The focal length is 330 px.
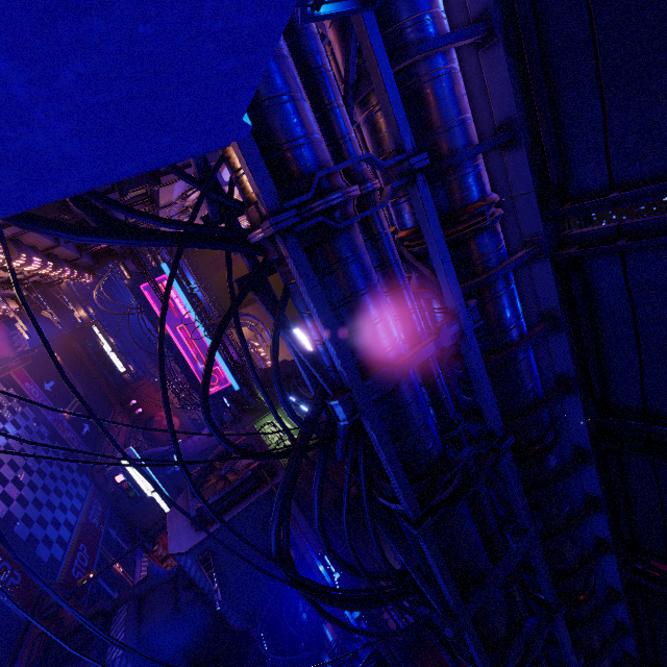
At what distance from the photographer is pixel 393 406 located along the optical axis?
17.1 ft

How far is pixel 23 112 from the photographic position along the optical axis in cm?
112

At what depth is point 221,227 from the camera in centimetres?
443

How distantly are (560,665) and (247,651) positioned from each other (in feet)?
56.5

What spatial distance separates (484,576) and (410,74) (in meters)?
9.04

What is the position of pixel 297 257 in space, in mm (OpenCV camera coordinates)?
(-427, -897, 3959)

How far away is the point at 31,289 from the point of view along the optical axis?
2272cm

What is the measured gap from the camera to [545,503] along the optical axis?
750 cm

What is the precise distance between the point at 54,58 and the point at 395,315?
5.51 metres

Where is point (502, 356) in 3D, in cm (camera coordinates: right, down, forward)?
(308, 43, 606)

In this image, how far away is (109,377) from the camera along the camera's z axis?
49875 mm

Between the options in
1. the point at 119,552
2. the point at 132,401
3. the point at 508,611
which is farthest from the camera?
the point at 132,401

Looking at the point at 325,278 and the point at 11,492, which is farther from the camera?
the point at 11,492

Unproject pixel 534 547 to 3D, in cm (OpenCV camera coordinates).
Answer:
(417, 445, 693)

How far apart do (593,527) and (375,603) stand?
6.19 meters

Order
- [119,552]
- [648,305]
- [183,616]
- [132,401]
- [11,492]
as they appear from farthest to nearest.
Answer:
[132,401] > [119,552] > [11,492] > [183,616] > [648,305]

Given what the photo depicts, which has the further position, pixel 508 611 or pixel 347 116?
pixel 508 611

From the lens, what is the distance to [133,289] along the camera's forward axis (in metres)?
30.5

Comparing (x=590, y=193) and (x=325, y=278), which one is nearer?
(x=325, y=278)

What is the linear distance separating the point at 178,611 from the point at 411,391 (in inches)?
730

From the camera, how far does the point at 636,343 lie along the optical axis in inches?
238

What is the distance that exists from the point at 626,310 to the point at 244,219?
20.6 metres

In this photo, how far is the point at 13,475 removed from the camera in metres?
20.8
